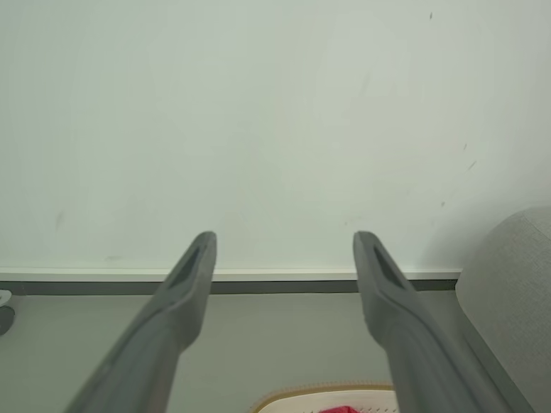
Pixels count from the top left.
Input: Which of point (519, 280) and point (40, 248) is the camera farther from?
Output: point (40, 248)
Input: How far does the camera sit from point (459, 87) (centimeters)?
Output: 58.9
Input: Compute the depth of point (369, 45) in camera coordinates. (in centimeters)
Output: 54.3
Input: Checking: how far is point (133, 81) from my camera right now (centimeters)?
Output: 53.1
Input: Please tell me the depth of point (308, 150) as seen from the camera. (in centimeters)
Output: 61.4
